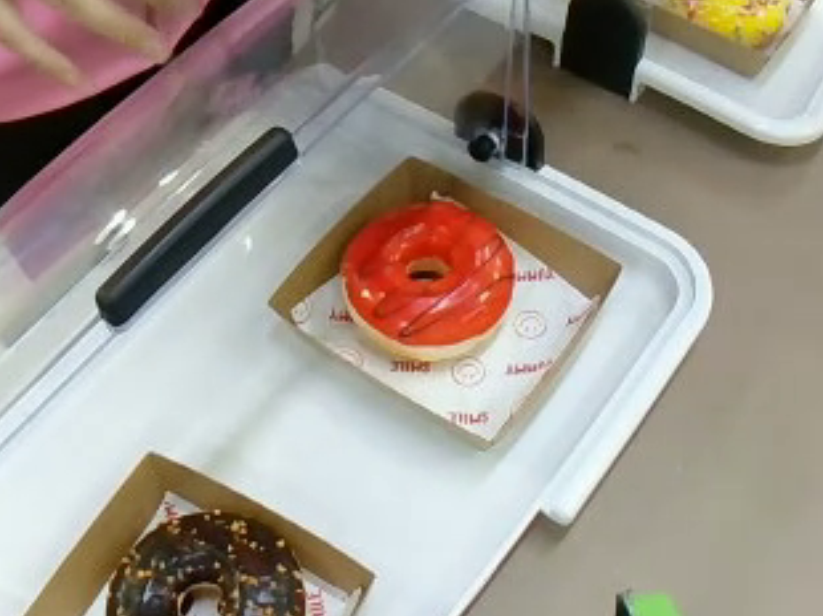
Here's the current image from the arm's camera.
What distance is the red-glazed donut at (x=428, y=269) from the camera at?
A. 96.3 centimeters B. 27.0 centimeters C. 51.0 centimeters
C
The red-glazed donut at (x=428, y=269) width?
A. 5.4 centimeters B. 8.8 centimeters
B
